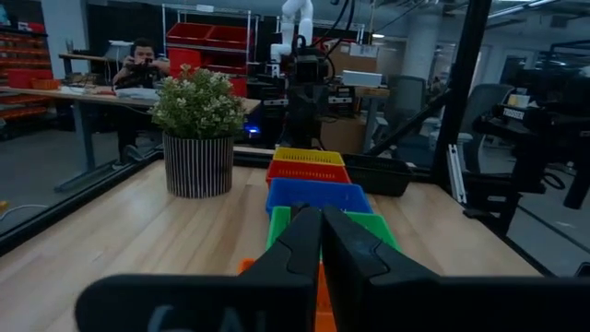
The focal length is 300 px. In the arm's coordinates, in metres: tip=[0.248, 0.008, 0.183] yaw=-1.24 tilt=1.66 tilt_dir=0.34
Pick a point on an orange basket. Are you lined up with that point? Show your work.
Orange basket: pixel (324, 316)
Where the gripper would land if lowered straight down: below the image
Gap right in the image: about 0.037 m
Gap up in the image: about 0.168 m
Image right, in the arm's axes = (cos(yaw), sin(yaw)) = (cos(-1.24), sin(-1.24)) = (0.325, -0.946)
Image up, in the arm's axes = (-sin(yaw), cos(yaw)) = (0.946, 0.325)
Move = gap right * image right + gap up * image up = 0.037 * (0.325, -0.946) + 0.168 * (0.946, 0.325) = (0.171, 0.020) m
Target = tip + move = (0.248, 0.008) + (0.171, 0.020) = (0.419, 0.028) m
Distance to move = sqrt(0.171^2 + 0.020^2) = 0.172 m
Lined up (within 0.02 m)? 0.172 >= 0.02, so no
